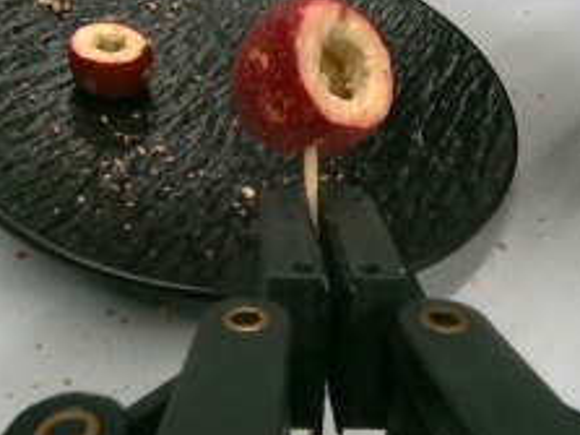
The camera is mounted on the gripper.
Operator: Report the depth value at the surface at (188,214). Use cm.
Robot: 16.6 cm
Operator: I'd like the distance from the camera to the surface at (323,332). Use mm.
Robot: 80 mm
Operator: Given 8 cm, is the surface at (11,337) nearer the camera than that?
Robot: no
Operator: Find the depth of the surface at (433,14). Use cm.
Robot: 25.5 cm
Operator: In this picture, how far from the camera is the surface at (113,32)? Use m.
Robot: 0.197 m
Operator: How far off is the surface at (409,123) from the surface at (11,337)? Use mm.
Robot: 153 mm
